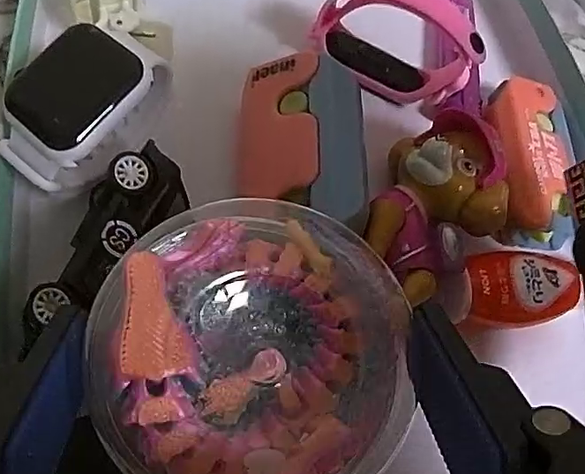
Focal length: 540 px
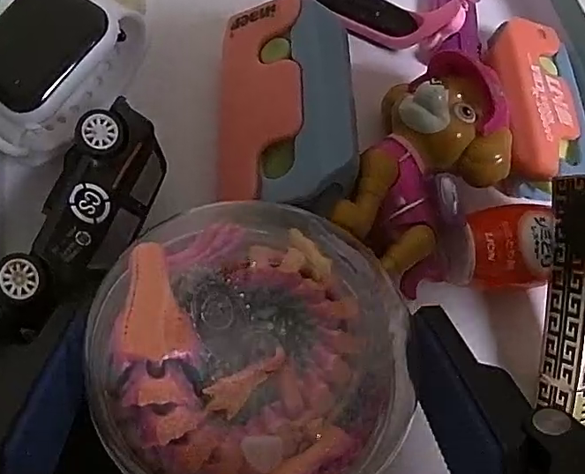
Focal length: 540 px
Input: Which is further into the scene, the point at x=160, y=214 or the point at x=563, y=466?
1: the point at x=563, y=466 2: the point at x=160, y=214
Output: 2
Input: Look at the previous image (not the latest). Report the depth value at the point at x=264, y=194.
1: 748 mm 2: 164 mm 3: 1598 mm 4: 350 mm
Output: 2
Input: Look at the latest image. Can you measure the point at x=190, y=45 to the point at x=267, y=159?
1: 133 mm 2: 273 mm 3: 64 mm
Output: 3
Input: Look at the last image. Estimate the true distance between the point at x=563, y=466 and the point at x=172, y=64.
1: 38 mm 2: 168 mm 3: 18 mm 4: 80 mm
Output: 2
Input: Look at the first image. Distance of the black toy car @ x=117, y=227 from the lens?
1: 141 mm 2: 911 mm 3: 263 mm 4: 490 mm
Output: 1
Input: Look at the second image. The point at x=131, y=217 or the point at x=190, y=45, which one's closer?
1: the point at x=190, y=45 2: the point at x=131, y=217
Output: 2
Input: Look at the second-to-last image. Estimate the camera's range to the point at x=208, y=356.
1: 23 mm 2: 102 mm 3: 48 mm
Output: 2
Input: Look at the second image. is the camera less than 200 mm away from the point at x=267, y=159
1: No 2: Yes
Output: 2
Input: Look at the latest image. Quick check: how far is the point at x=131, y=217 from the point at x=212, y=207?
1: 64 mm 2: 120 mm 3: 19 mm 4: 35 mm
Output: 4
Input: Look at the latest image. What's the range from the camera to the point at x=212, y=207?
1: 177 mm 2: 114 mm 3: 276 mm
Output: 2
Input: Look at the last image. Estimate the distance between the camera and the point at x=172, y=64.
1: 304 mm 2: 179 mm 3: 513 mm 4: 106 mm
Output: 2
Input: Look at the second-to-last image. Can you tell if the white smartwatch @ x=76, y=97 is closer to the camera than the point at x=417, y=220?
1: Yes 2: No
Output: 1
